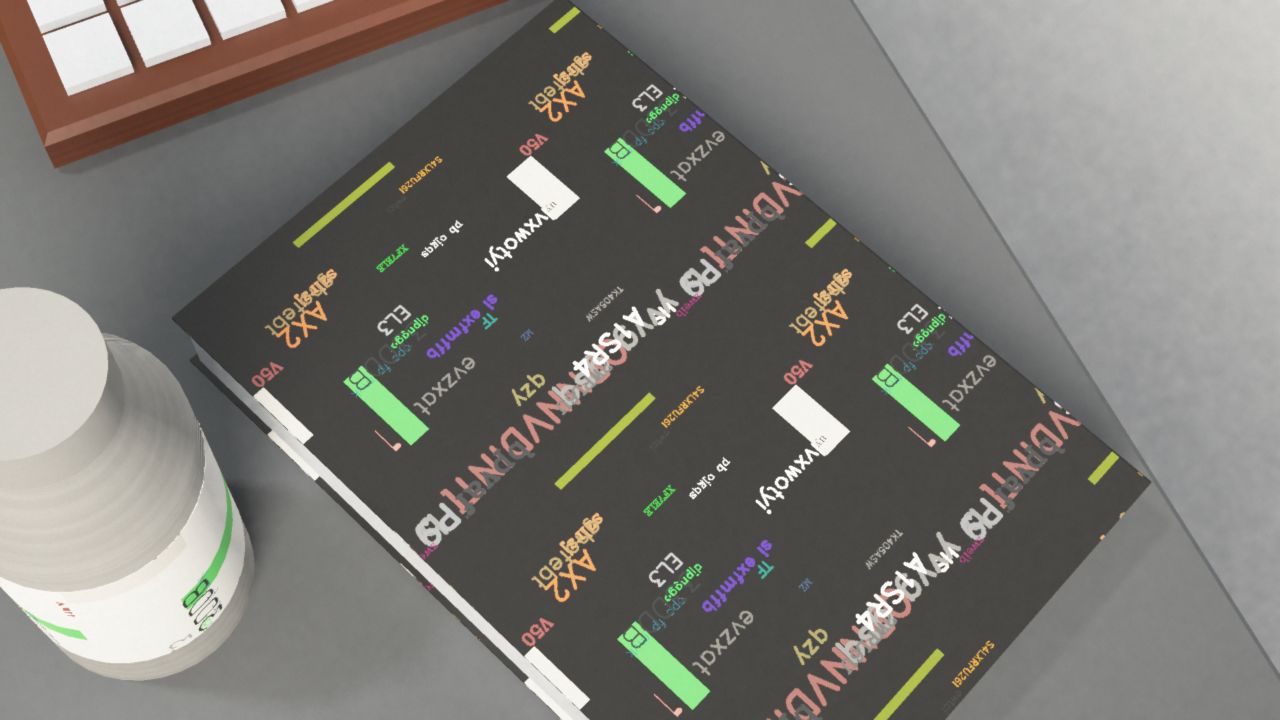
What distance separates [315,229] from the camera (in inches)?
15.23

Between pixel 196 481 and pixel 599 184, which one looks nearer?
pixel 196 481

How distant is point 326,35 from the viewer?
16.51 inches

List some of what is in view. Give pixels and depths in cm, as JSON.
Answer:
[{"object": "book", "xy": [653, 407], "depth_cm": 37.4}]

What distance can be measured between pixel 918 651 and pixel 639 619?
0.057 meters

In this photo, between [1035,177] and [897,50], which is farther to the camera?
[897,50]

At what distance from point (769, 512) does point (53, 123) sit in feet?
0.617

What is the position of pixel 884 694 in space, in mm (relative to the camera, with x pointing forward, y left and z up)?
(352, -49, -67)

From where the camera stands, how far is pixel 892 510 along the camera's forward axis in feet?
1.208

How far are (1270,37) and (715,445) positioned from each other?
0.432 metres

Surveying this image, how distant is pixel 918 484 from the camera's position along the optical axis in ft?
1.217

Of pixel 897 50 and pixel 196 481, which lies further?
pixel 897 50

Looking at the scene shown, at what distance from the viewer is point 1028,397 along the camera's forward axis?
1.249ft

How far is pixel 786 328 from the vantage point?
0.384 metres

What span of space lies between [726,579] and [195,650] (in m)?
0.111

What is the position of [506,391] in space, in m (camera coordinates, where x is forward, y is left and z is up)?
(0.374, 0.029, -0.007)

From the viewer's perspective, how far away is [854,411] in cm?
37.7

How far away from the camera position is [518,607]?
1.163ft
